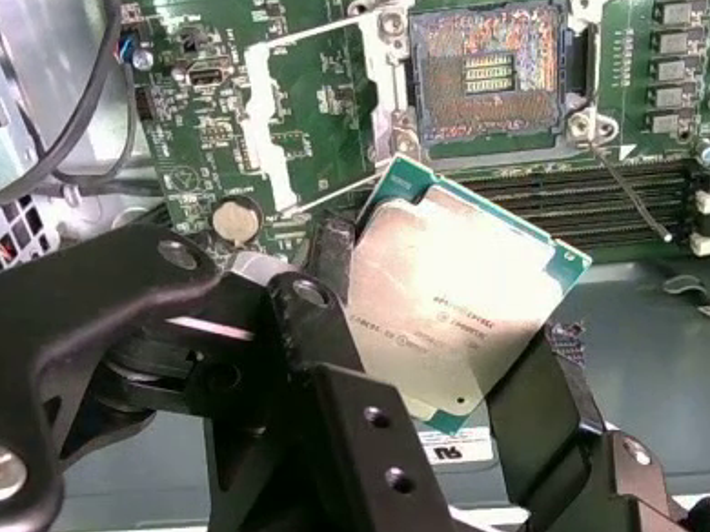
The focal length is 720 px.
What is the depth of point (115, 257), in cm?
9.8
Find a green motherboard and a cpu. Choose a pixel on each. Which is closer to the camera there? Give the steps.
Green motherboard: at (319, 112), depth ≈ 29.3 cm
Cpu: at (448, 303), depth ≈ 14.6 cm
Compare the depths: 14.6 < 29.3
Closer: cpu
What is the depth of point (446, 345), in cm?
15.2
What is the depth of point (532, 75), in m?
0.279
